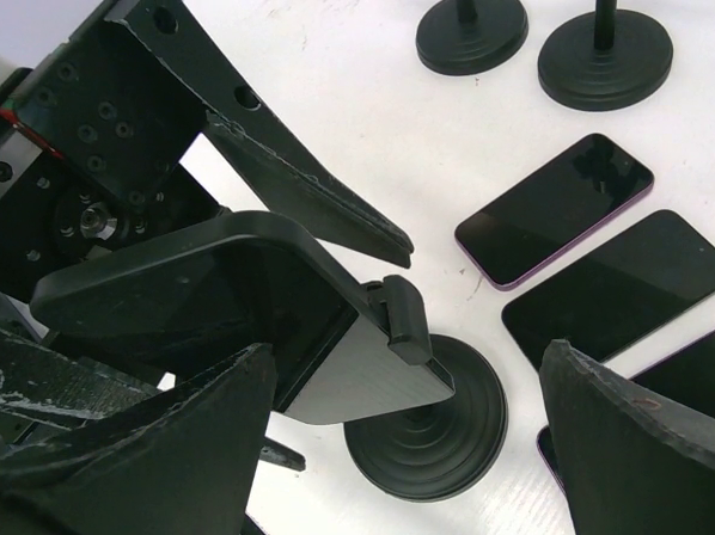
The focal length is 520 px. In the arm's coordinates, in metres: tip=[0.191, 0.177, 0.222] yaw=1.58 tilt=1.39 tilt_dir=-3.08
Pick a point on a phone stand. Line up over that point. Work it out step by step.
Phone stand: pixel (471, 30)
Where the gripper would land: (504, 470)
Offset right in the image: about 0.004 m
Offset up in the image: about 0.408 m
Image right, in the arm's axes = (cos(yaw), sin(yaw)) = (cos(1.58), sin(1.58)) = (-0.009, 1.000)
Image up, in the arm's axes = (-sin(yaw), cos(yaw)) = (-1.000, -0.009)
Move = offset right * image right + offset up * image up = 0.004 * (-0.009, 1.000) + 0.408 * (-1.000, -0.009) = (-0.408, 0.000) m
New position = tip + move = (0.191, 0.177) + (-0.408, 0.000) = (-0.217, 0.177) m
Length of the move = sqrt((-0.408)^2 + 0.000^2) = 0.408 m
Lined up before moving (within 0.02 m)? 0.408 >= 0.02, so no
